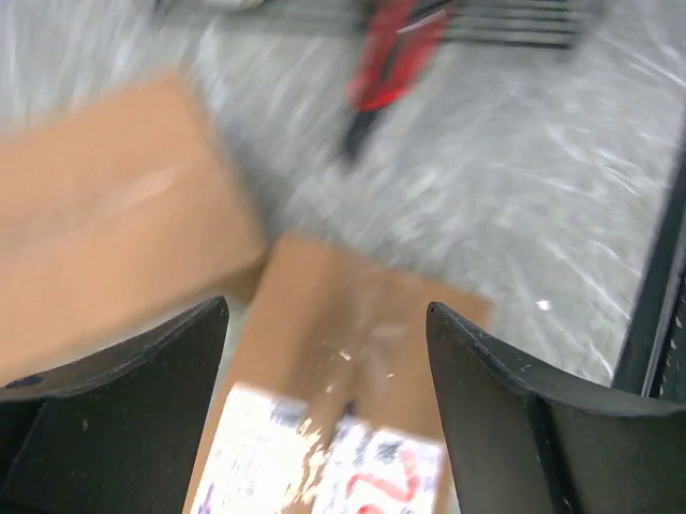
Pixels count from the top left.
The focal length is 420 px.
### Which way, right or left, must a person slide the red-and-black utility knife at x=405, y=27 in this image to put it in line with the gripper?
left

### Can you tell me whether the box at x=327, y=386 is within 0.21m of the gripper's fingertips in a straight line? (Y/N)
Y

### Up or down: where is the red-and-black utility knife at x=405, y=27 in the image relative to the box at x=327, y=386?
up

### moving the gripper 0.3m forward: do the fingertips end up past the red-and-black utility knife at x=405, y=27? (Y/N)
Y

